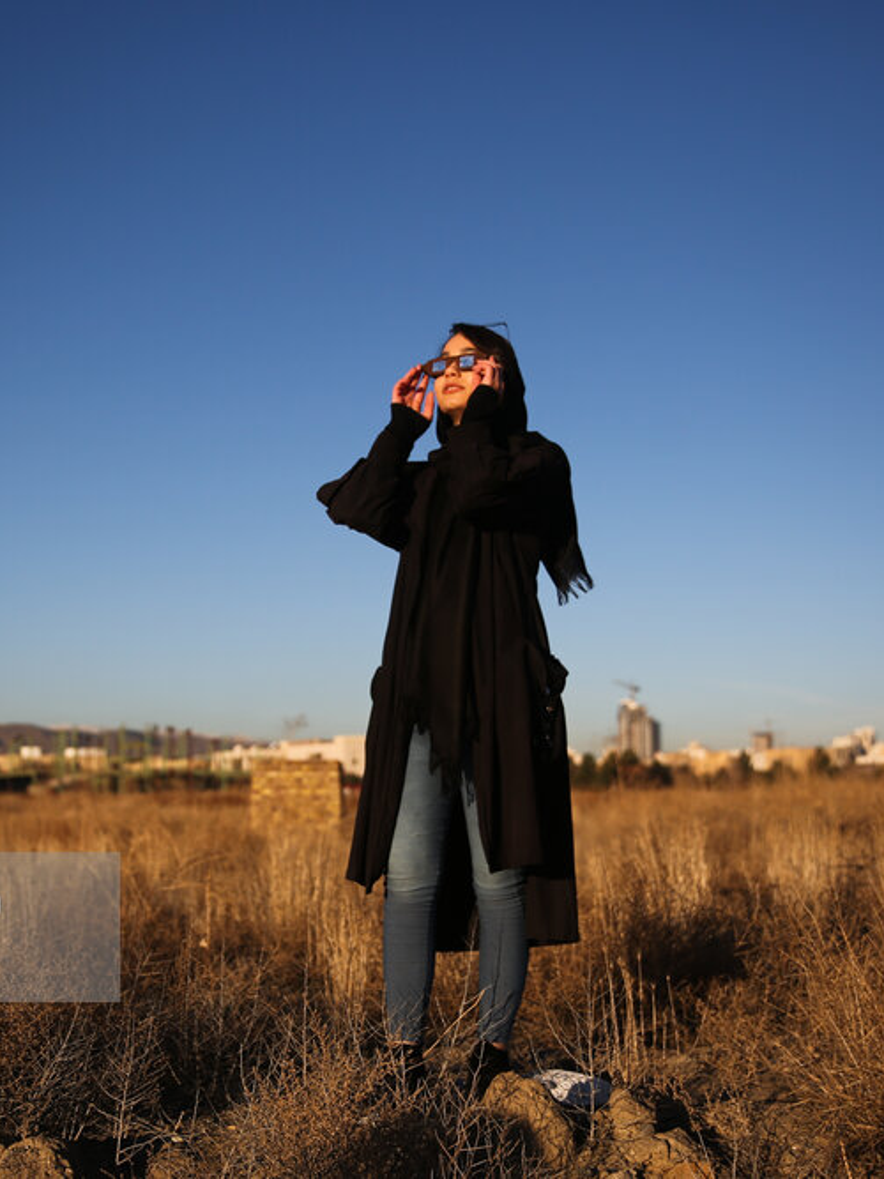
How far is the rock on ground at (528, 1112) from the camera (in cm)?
212.1
